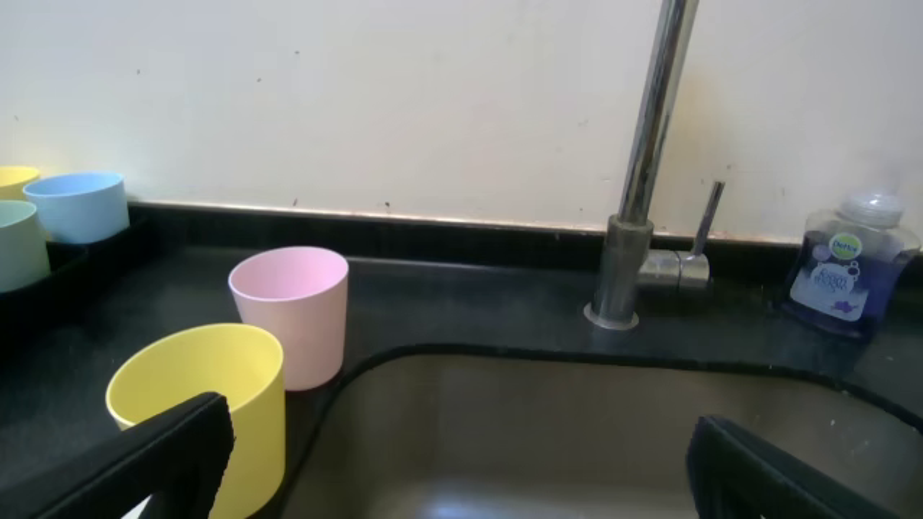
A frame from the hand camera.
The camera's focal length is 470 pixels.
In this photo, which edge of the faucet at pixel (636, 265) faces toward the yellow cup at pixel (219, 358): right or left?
Left
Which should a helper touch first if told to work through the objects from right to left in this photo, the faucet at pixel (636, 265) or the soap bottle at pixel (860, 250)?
The soap bottle
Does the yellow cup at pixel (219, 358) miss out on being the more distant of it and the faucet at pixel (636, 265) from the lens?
Yes
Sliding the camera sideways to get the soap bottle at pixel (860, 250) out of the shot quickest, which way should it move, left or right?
Left
